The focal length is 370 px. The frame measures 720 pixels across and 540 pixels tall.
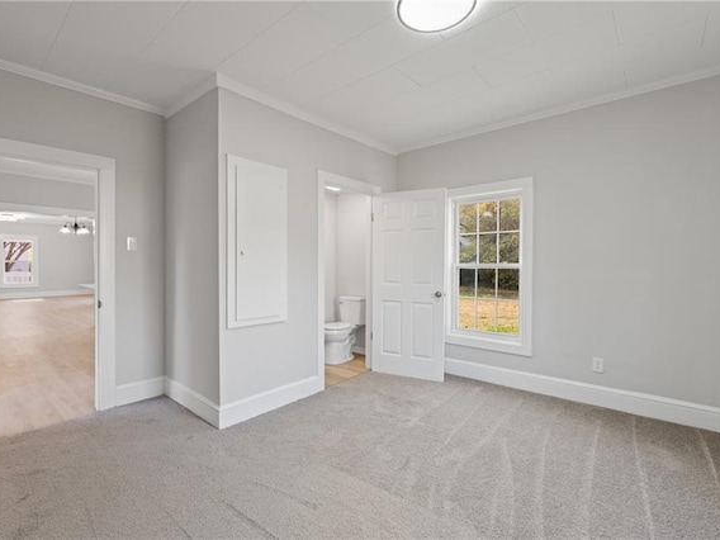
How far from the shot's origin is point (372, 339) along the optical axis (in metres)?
4.35

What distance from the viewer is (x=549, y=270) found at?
350cm

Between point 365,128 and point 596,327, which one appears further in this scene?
point 365,128

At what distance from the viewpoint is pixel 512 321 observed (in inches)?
154

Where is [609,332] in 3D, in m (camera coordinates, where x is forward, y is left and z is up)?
(3.21, -2.11, -0.53)

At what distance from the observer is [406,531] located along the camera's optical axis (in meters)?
1.70

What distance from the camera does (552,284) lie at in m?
3.49

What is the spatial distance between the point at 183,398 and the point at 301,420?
1.07 meters

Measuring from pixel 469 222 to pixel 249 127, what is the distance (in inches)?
98.8

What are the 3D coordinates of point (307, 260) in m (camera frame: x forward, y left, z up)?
(3.48, 0.50, 0.09)

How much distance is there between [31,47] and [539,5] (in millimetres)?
3104

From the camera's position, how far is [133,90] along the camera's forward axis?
2.93 meters

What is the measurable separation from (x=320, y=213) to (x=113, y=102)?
1.94 metres

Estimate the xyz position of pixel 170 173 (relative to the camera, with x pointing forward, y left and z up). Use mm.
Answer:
(3290, 1702, 870)

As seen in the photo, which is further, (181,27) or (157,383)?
(157,383)

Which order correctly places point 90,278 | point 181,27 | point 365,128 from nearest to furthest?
point 181,27
point 365,128
point 90,278

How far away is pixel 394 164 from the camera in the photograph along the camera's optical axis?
4.60 metres

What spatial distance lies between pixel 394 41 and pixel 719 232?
2678 mm

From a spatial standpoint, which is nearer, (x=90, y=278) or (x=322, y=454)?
(x=322, y=454)

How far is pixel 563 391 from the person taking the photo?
341 cm

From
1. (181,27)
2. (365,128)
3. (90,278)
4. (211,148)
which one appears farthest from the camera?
(90,278)

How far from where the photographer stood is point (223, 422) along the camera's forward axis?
2.76 m

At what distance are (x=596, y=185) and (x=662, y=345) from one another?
138cm
